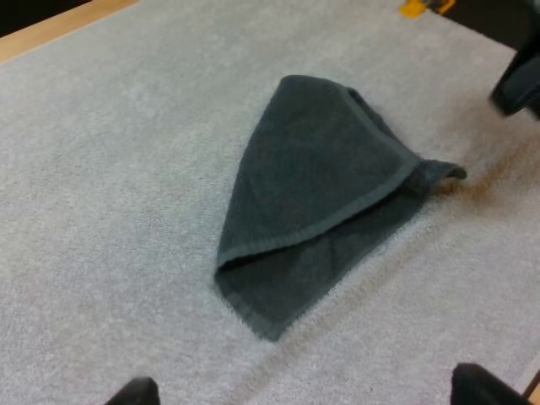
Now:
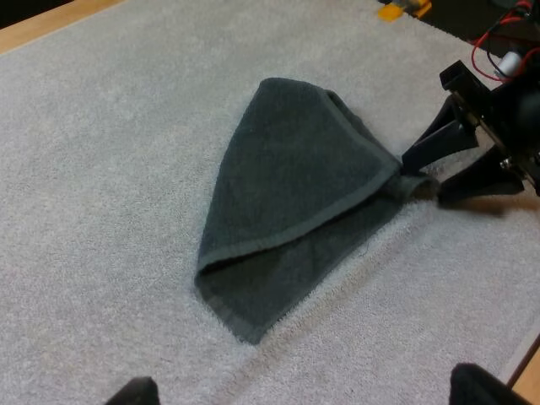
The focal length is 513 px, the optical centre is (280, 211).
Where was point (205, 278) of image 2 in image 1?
[224, 274]
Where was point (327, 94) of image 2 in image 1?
[348, 91]
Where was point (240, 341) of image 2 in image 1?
[259, 338]
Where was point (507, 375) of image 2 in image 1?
[529, 376]
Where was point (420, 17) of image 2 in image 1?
[443, 13]
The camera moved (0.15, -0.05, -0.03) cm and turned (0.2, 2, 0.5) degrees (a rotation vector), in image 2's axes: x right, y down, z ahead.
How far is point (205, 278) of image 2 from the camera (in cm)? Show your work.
In image 1: (224, 274)
Lens distortion: small
With the camera's turn undone = (224, 274) rotated by (-0.2, -2, -0.5) degrees = (206, 277)
Shift in x = 206 - 205 = 1 px, too small to triangulate
Depth by eye ≈ 42.0 cm
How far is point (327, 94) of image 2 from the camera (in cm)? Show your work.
In image 1: (348, 91)
Lens distortion: small
With the camera's turn undone = (348, 91) rotated by (-0.2, -2, -0.5) degrees = (329, 93)
Shift in x = 329 - 327 = 2 px, too small to triangulate
Depth by eye ≈ 55.9 cm
